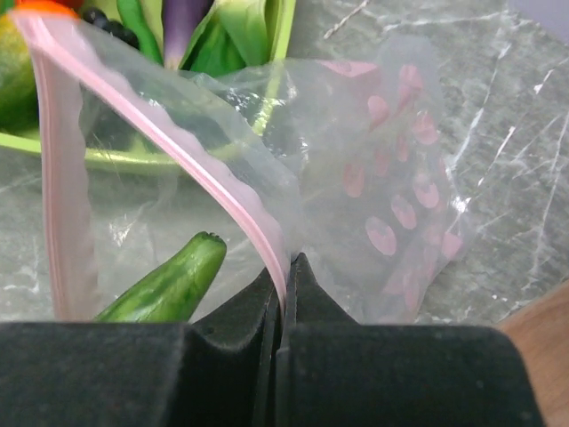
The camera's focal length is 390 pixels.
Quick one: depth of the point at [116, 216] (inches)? It's roughly 13.2 inches from the lens.
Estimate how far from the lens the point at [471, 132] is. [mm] I'd say 405 millimetres.
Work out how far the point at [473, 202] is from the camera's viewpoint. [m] Close to 0.380 metres.
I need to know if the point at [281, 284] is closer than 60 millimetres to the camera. No
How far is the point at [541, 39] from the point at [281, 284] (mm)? Roughly 533 millimetres in a straight line.
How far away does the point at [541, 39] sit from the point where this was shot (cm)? That's 46.0 centimetres.
